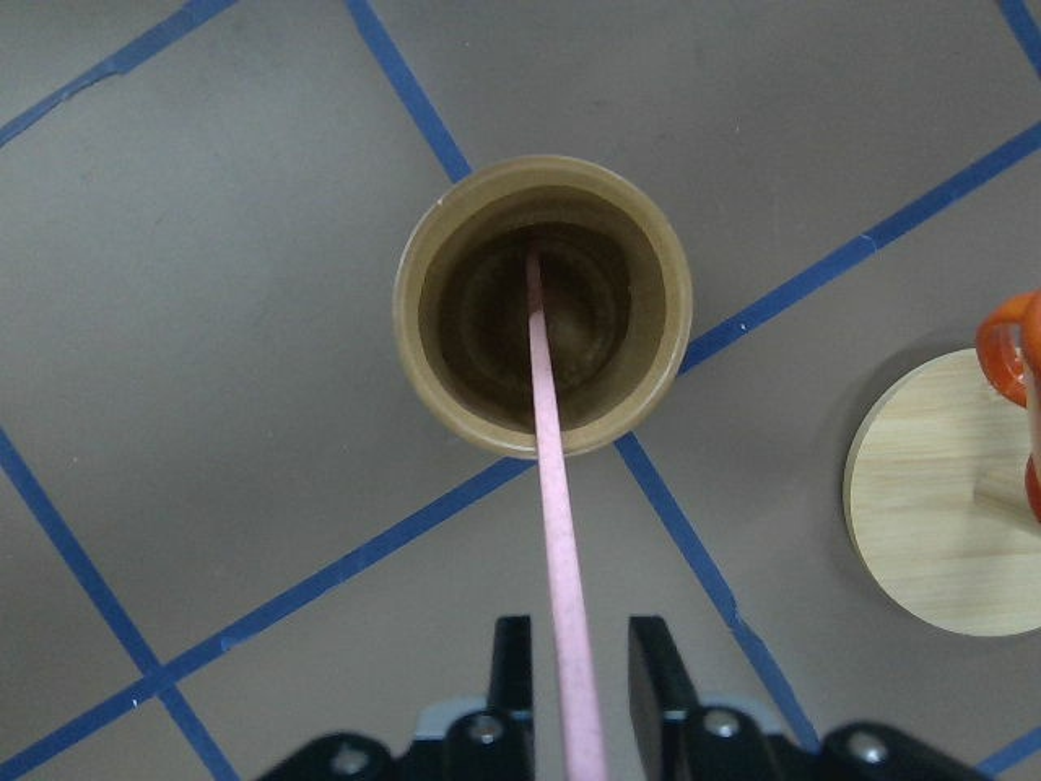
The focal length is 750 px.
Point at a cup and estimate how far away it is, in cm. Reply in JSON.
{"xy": [467, 231], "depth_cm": 22.2}
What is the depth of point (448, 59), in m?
0.322
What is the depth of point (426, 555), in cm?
33.8
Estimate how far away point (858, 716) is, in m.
0.342
